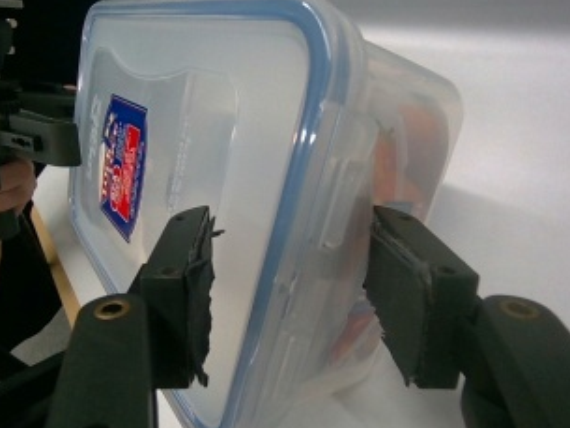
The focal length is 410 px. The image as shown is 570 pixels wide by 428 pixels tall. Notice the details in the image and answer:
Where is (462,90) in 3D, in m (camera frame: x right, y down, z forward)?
(0.079, -0.055, 0.188)

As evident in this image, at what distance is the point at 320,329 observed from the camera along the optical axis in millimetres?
98

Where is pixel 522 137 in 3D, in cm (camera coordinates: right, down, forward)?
(9.2, -3.0, 16.4)

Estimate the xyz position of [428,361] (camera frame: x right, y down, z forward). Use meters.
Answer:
(0.025, 0.026, 0.074)

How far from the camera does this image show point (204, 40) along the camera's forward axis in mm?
120

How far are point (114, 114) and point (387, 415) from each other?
0.576 feet

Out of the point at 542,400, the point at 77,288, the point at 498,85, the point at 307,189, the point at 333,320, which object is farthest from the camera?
the point at 77,288

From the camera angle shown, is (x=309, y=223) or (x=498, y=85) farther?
(x=498, y=85)

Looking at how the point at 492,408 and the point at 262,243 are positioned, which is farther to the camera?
the point at 262,243

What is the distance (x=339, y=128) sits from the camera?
81 mm

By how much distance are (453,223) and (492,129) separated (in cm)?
4.4

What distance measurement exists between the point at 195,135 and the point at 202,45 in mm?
27

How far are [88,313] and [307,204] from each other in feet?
0.15

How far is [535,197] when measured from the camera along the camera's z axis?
0.15 meters

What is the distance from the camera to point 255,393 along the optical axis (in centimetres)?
9.1

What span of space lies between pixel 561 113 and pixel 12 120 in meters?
0.26

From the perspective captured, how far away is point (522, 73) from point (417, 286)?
0.479ft

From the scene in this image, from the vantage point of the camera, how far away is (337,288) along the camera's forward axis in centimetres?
9.7

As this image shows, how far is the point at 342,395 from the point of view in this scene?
0.519ft

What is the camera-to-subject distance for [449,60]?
0.20 m

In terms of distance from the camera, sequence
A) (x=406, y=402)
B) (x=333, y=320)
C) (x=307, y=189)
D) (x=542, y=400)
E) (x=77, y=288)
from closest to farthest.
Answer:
1. (x=542, y=400)
2. (x=307, y=189)
3. (x=333, y=320)
4. (x=406, y=402)
5. (x=77, y=288)

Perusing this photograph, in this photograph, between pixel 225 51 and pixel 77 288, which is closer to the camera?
pixel 225 51

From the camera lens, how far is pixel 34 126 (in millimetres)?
202
